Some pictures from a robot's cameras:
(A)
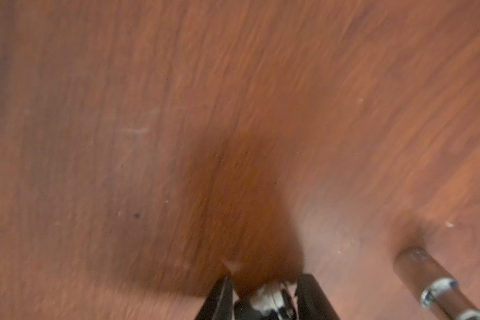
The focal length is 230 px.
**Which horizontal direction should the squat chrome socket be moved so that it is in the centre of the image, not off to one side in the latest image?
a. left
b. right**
a. left

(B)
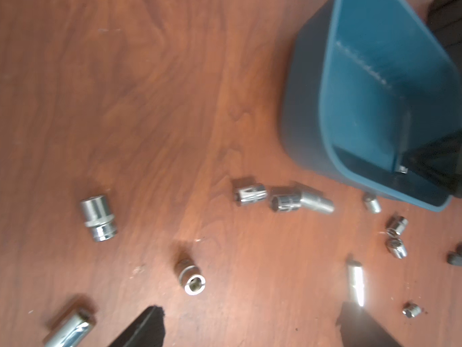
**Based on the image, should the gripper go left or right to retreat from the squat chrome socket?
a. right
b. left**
a. right

